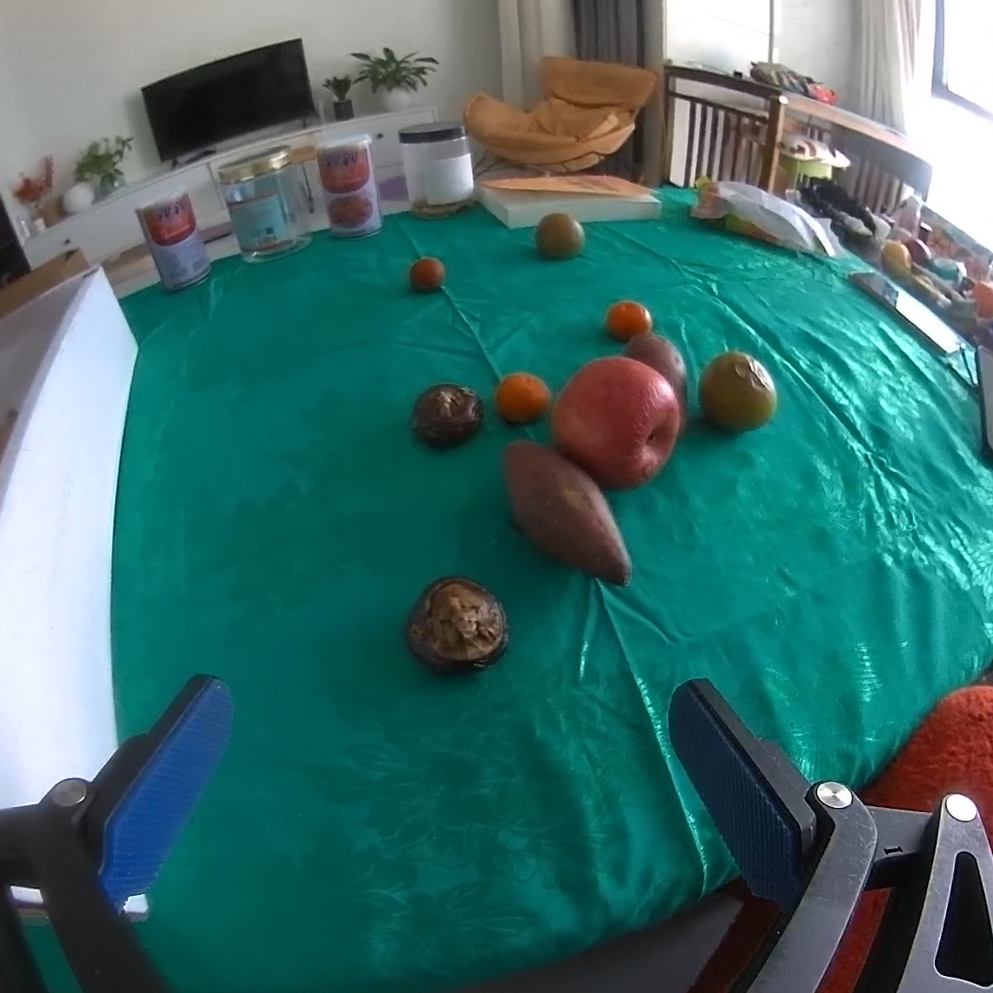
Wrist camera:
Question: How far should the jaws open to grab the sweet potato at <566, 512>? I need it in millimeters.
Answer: The sweet potato at <566, 512>: about 40 millimeters.

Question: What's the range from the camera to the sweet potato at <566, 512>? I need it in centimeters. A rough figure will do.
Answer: About 23 centimeters from the camera.

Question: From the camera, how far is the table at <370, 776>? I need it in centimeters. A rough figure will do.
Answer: About 20 centimeters.

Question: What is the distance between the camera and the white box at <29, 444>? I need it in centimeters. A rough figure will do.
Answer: It's 20 centimeters away.

